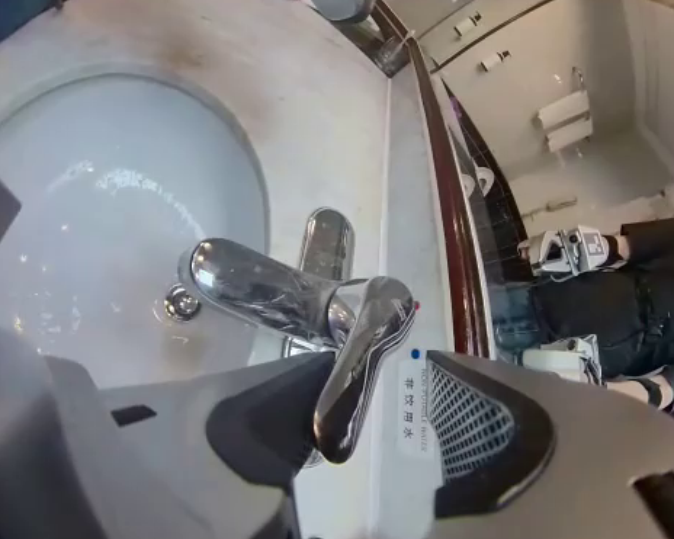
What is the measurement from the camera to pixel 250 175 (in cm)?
23.7

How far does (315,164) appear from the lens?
0.911ft

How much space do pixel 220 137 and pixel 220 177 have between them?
2.16 inches

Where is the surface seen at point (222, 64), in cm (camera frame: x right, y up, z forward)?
(-17.3, 26.7, 21.5)

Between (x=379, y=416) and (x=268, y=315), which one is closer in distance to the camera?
(x=268, y=315)

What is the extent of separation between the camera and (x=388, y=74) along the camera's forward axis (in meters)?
0.544

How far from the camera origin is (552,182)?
3.476 feet

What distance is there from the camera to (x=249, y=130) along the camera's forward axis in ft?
0.747

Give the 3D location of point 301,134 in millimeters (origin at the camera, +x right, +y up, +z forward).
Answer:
(-56, 186, 274)

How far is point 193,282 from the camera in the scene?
92 mm

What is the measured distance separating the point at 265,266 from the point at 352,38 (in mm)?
826

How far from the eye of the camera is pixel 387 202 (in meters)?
0.340

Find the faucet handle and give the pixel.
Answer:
(359,358)

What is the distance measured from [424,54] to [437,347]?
2.738 ft

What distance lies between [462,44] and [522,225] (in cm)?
134.4

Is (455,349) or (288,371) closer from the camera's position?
(288,371)

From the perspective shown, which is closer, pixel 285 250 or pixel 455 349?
pixel 455 349

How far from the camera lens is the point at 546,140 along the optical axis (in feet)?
3.003
